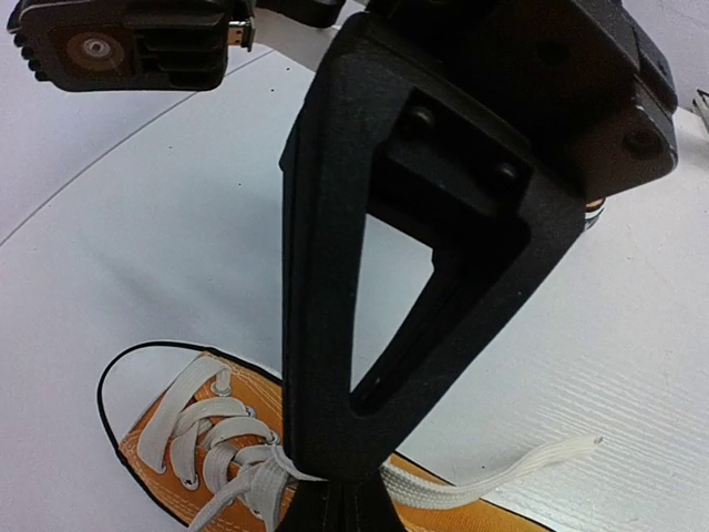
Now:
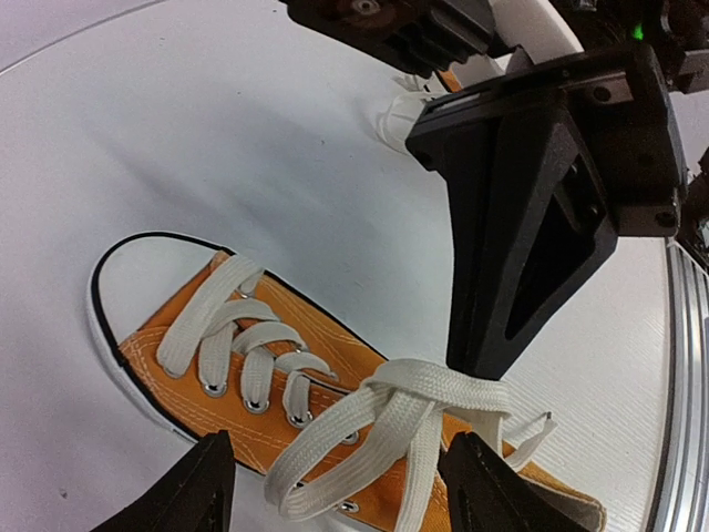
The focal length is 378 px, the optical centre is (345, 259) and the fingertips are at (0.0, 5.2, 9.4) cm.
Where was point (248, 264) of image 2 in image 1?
[210, 365]
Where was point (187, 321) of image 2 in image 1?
[156, 424]
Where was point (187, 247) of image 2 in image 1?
[171, 353]
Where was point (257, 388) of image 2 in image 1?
[216, 481]
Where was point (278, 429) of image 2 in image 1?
[246, 520]
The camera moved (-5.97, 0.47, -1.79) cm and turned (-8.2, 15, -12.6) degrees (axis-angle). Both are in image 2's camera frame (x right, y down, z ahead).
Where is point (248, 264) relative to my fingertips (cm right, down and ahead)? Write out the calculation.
In image 1: (210, 365)
Lens distortion: small
With the camera's turn undone = (210, 365) rotated by (8.2, -15, 12.6) degrees = (72, 273)
Shift in x = 72 - 248 = -176 px
Pixels from centre = 72 - 345 = -273 px
Depth = (focal length · move right - pixels from centre · move ahead) / shift = (378 · (-5.97) - (-273) · (-1.79)) / (-176) = (-2256.66 - 488.67) / (-176) = -2745.33 / (-176) = 15.6 cm
Right of the camera = (x - centre x) · depth / focal length = (248 - 345) · 15.6 / 378 = -4.0 cm
Down from the camera = (y - centre y) · depth / focal length = (264 - 259) · 15.6 / 378 = 0.2 cm
From the fingertips = (right, down, depth) - fingertips = (-4.0, 0.2, 15.6) - (0.0, 5.2, 9.4) = (-4.0, -5.0, 6.2) cm
Would closing now pinch that exact spot? no
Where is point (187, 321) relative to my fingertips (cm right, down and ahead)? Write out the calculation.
In image 1: (156, 424)
Lens distortion: too large to triangulate
Estimated depth ≈ 12.7 cm
Right of the camera ≈ -5.7 cm
Down from the camera ≈ 2.3 cm
From the fingertips = (right, down, depth) - fingertips = (-5.7, 2.3, 12.7) - (0.0, 5.2, 9.4) = (-5.7, -2.9, 3.3) cm
Would closing now pinch that exact spot? no
